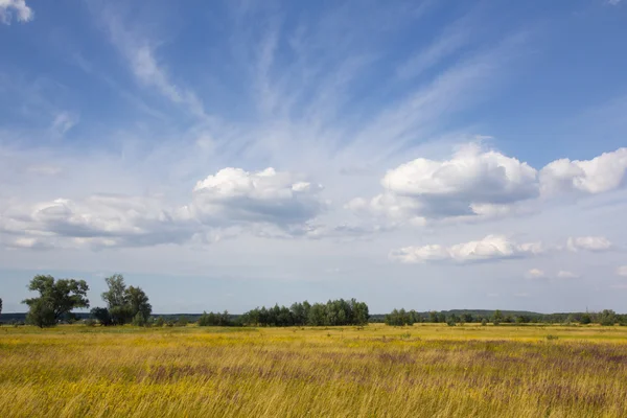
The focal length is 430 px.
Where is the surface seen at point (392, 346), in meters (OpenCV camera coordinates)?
(5.04, 8.79, 27.22)

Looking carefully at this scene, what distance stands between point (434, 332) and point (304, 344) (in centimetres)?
3249

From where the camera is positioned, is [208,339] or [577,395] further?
[208,339]

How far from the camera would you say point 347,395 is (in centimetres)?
943

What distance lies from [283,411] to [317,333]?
158 feet

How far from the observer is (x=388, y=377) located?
1252 centimetres

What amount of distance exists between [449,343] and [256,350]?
15266 millimetres

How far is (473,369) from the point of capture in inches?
615

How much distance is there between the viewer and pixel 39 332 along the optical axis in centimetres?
5538

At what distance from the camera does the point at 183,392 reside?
9.01 meters

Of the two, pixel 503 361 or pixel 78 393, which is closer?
pixel 78 393

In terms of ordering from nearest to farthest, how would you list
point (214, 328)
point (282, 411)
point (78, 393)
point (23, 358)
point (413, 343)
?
point (282, 411) → point (78, 393) → point (23, 358) → point (413, 343) → point (214, 328)

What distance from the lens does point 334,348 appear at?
2661cm

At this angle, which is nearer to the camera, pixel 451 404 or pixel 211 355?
pixel 451 404

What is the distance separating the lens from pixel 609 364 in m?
17.1

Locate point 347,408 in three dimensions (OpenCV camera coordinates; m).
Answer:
(0.63, 3.72, 7.96)

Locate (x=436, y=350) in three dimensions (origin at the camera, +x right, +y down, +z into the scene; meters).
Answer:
(6.66, 7.68, 23.08)

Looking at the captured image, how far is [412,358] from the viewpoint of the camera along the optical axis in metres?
18.6

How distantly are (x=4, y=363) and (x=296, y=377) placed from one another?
1152cm

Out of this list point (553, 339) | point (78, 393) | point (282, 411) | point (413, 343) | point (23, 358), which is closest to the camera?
point (282, 411)

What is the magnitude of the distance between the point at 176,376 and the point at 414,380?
6979mm

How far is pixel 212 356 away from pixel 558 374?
44.3 feet

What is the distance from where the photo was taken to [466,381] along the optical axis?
11578mm
